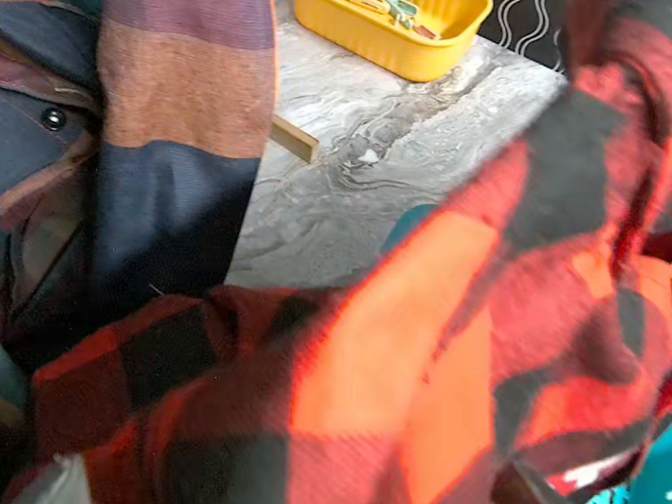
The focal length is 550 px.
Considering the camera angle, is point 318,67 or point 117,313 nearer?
point 117,313

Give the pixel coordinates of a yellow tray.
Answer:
(387,8)

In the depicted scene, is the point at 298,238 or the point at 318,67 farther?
the point at 318,67

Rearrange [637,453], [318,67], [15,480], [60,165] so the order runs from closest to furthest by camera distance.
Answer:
[637,453] → [15,480] → [60,165] → [318,67]

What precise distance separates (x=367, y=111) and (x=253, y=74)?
40.8 cm

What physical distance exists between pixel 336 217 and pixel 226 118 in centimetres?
29.5

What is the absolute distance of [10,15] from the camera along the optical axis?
9.28 inches

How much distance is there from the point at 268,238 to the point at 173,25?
30.4 cm

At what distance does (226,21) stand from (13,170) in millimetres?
131

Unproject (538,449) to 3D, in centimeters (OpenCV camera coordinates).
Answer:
(5.0, 4.6, 14.9)

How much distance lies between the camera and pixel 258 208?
0.517 meters

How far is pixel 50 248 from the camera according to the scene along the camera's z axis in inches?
12.51

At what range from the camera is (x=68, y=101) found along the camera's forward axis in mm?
264

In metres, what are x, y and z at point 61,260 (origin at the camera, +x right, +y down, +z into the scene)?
(-0.168, 0.004, 0.322)

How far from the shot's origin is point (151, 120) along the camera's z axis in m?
0.226

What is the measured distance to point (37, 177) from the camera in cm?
25.8

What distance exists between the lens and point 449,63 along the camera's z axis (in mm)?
653

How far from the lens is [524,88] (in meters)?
0.685
